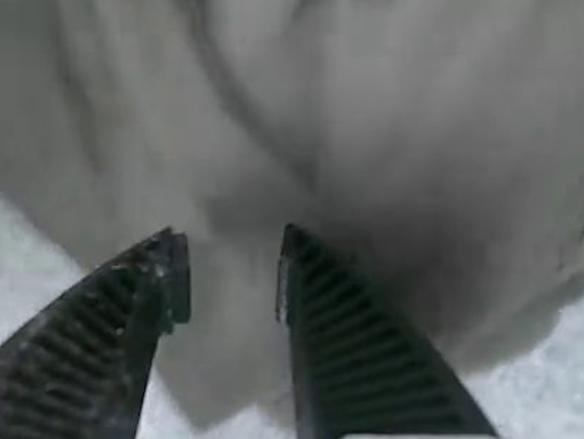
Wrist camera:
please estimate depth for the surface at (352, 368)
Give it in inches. Estimated at 3.8 in.
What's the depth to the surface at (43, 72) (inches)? I'd say 5.4 in.
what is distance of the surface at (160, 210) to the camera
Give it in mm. Depth: 153 mm.
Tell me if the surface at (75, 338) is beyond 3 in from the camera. yep
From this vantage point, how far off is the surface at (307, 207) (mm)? Estimated at 153 mm.
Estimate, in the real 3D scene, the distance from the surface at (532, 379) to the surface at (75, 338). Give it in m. Estimated: 0.145 m.
